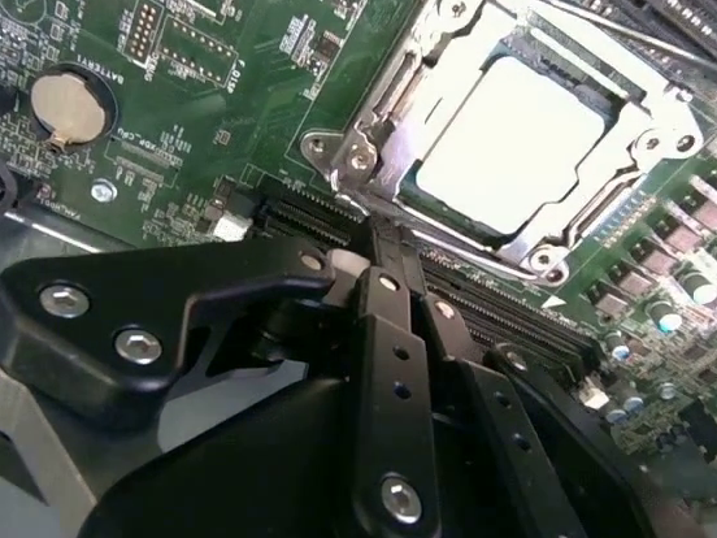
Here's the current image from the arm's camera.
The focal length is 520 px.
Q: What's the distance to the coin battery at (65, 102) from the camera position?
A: about 0.14 meters
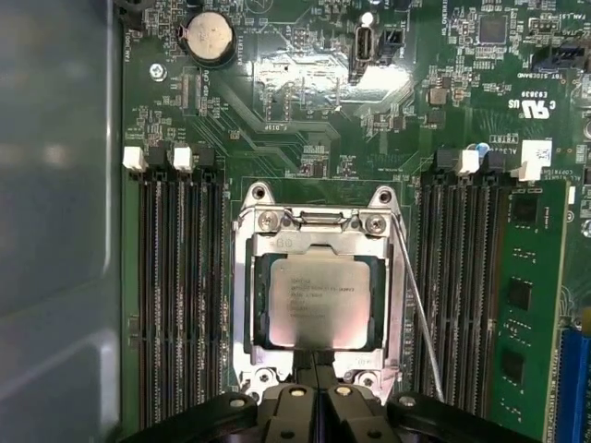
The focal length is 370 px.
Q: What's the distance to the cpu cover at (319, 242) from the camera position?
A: about 0.16 meters
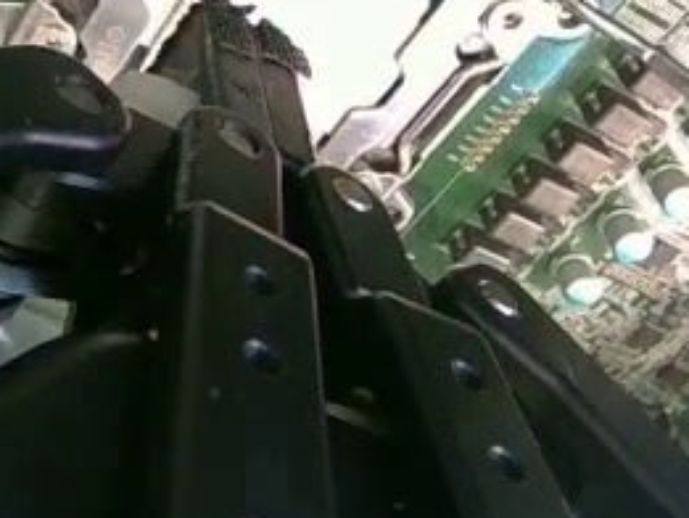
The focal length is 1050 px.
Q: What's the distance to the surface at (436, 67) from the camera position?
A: about 0.20 meters
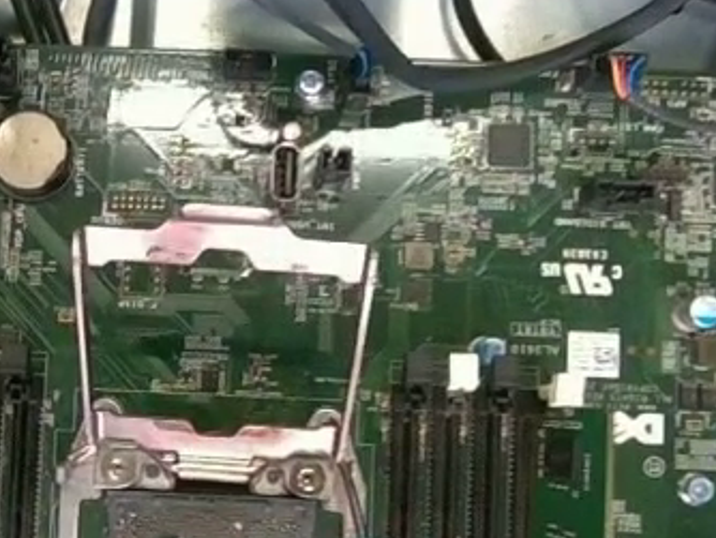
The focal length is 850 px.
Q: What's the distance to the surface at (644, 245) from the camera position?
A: about 0.23 meters
